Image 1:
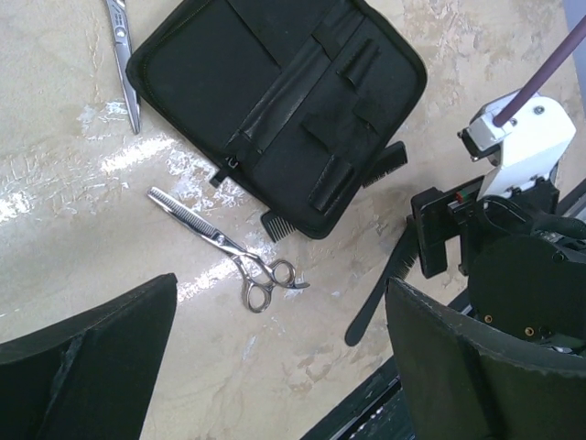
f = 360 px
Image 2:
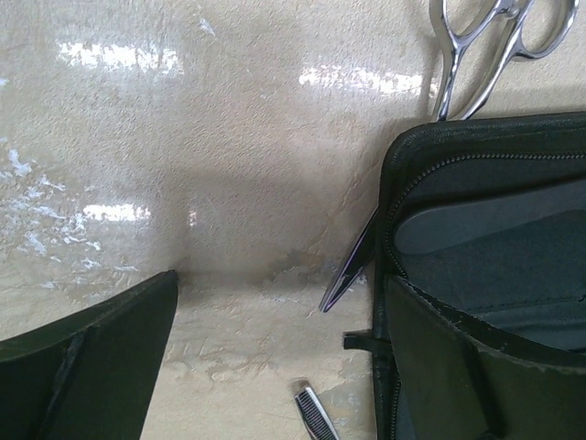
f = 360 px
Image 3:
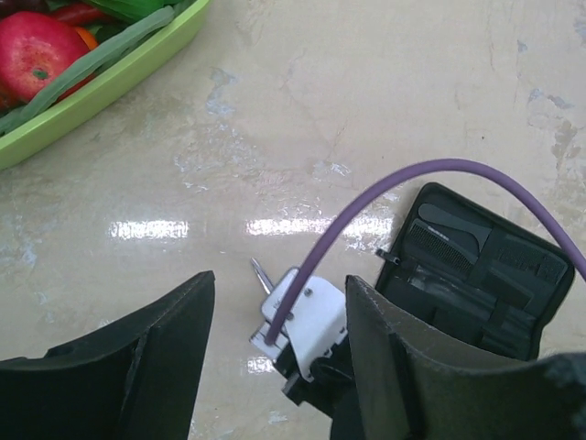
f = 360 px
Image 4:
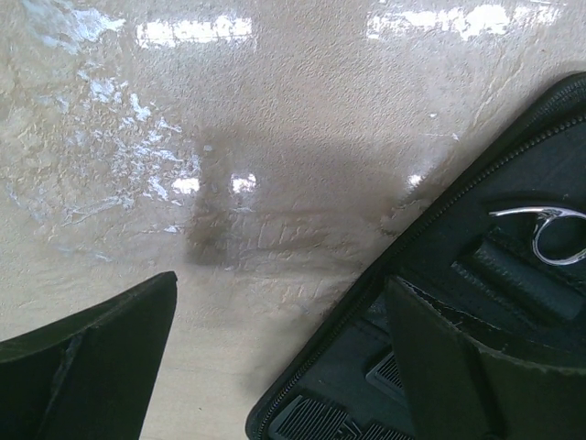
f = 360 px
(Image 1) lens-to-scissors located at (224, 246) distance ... 306 millimeters
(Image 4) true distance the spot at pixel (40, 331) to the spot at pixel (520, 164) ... 152 millimeters
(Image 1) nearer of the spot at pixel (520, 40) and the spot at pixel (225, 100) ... the spot at pixel (225, 100)
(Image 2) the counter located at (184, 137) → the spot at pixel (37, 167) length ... 55 millimeters
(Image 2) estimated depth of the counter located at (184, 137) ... 130 millimeters
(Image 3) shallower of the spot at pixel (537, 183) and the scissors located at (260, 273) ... the scissors located at (260, 273)
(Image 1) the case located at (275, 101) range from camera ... 308 millimeters
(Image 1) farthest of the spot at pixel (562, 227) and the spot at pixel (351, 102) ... the spot at pixel (351, 102)
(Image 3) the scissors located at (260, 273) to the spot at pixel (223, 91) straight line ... 215 millimeters
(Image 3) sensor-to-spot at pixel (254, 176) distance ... 410 millimeters
